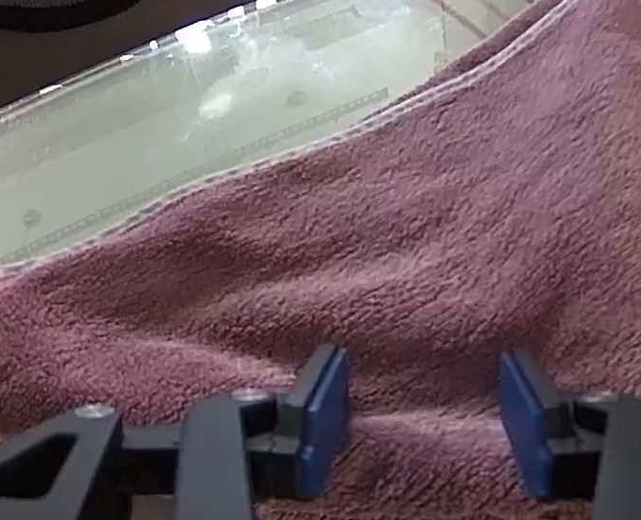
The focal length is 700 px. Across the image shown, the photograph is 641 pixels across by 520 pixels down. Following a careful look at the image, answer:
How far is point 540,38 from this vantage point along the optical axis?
24.5cm

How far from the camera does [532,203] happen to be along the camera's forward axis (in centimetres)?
16.8

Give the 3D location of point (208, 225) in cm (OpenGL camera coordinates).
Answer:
(-2.9, 0.9, -18.1)

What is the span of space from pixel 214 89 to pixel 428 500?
245 millimetres

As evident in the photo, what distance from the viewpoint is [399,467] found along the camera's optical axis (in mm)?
141

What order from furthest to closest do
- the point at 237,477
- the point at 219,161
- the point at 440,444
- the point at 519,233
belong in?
the point at 219,161
the point at 519,233
the point at 440,444
the point at 237,477

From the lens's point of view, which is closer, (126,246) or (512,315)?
(512,315)

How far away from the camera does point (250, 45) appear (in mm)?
355

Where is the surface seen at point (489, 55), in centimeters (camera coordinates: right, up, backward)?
(6.3, 7.7, -25.6)

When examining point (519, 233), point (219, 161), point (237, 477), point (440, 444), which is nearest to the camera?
point (237, 477)

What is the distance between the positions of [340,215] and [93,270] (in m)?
0.065

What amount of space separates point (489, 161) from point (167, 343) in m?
0.094

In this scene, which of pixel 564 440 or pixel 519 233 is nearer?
pixel 564 440

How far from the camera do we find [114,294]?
0.566ft

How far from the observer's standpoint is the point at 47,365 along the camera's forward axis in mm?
155

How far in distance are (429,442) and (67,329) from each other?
0.089m

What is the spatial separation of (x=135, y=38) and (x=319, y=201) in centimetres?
62.6

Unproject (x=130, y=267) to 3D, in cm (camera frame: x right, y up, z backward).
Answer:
(-4.8, -0.2, -17.5)

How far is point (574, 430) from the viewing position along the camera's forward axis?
0.092 meters

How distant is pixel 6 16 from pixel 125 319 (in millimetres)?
634

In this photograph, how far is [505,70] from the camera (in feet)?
0.769

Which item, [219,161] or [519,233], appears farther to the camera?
[219,161]

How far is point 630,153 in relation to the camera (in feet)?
0.545
